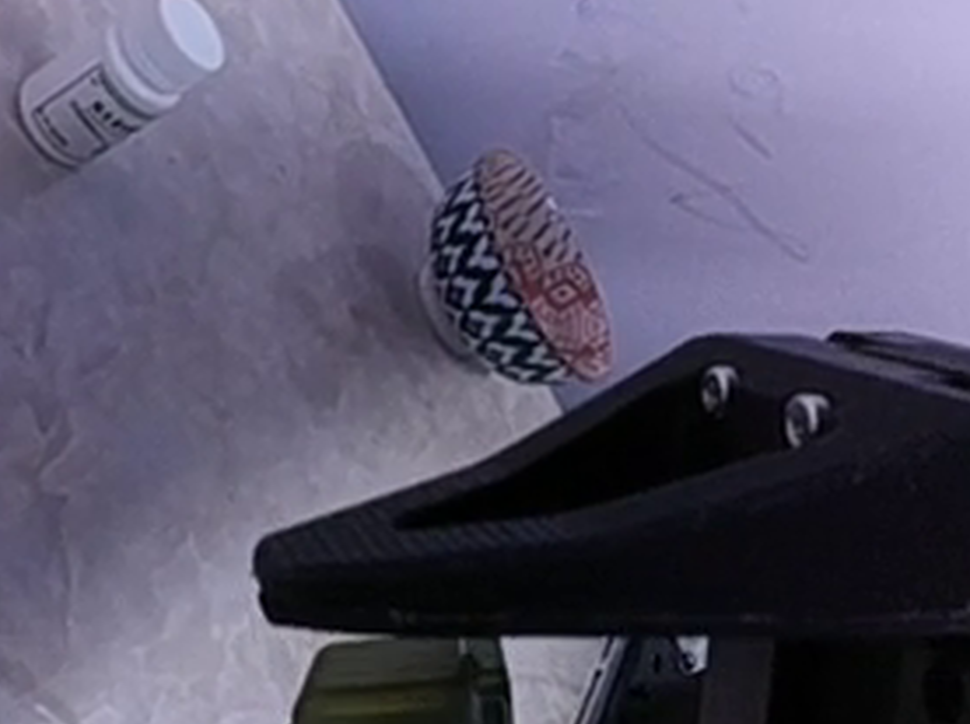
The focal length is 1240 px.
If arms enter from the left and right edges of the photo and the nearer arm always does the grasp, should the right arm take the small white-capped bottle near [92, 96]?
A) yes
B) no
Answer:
B
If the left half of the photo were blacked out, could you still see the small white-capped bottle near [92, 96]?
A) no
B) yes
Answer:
A
